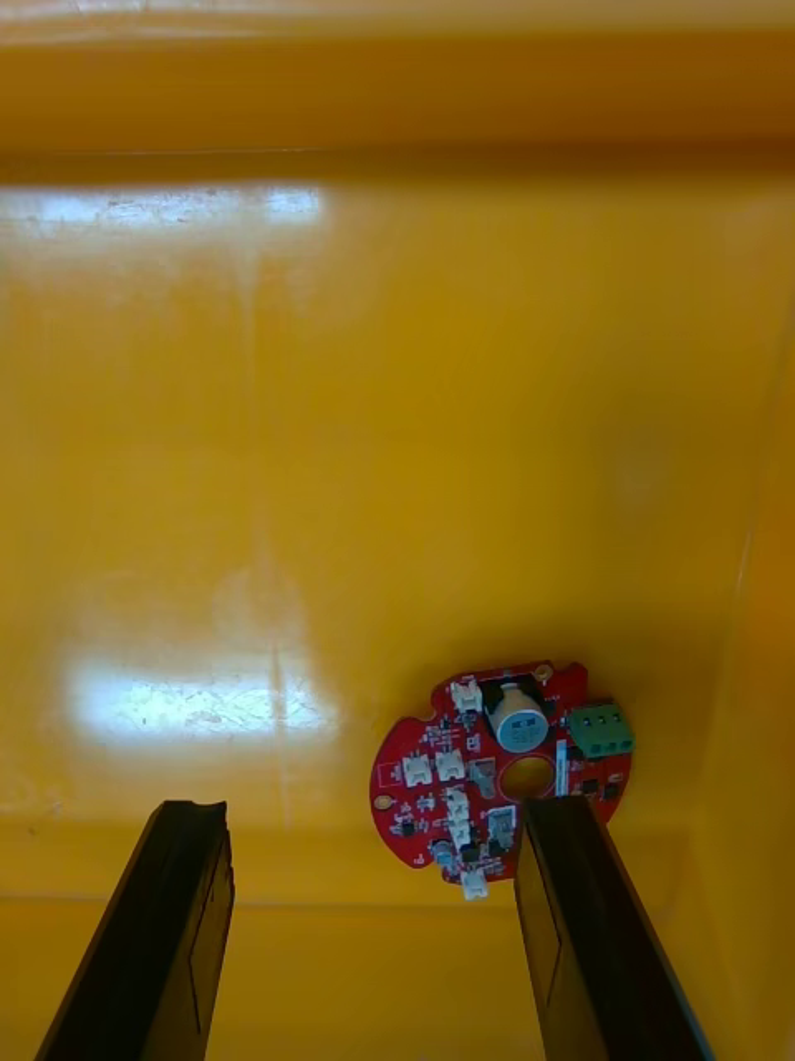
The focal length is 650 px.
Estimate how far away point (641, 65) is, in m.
0.112
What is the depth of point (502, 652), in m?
0.212
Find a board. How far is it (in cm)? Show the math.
Location: (496, 780)
Opposite edges: (382, 840), (608, 699)
Span in pixels = √((608 - 382)² + (840 - 699)²) = 266 px
Real span ≈ 9.1 cm
Depth = focal length · real span / span in pixels = 650 · 9.1 / 266 = 22.2 cm
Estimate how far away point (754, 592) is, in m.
0.199
